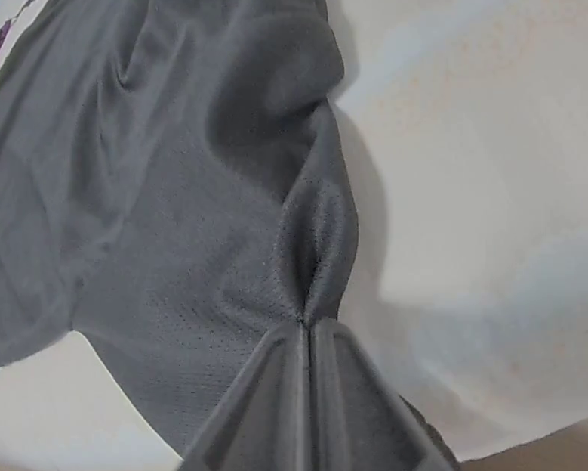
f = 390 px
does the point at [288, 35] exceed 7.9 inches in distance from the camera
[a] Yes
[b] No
[b]
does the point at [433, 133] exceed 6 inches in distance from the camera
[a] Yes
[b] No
[b]
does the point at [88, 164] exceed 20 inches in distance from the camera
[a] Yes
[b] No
[b]
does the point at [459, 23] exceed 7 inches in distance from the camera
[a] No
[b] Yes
[a]
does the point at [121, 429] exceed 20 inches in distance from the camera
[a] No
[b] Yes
[a]
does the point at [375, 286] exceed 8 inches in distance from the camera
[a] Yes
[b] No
[b]
